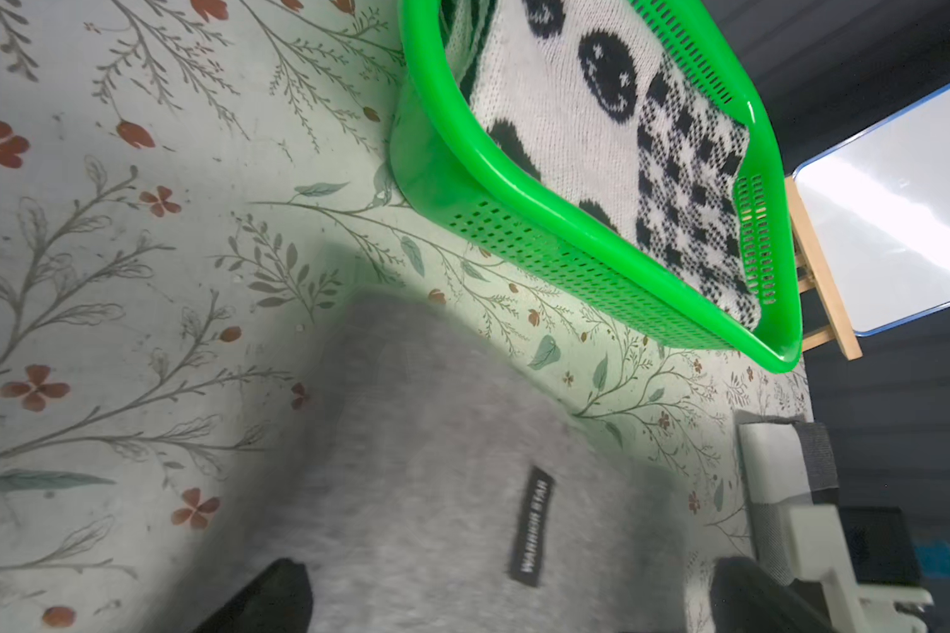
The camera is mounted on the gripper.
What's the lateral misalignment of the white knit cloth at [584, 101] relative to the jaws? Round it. Right 5 centimeters.
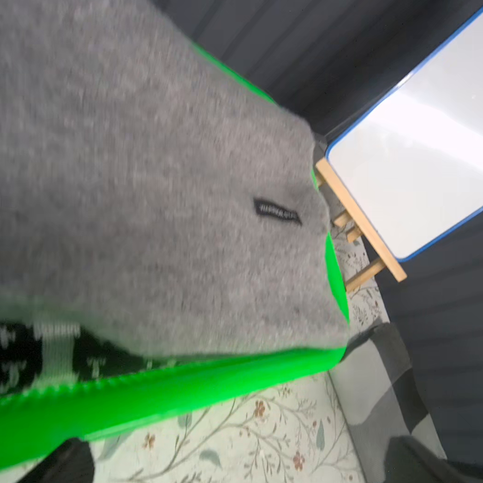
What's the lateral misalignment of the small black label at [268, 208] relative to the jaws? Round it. Right 3 centimeters.
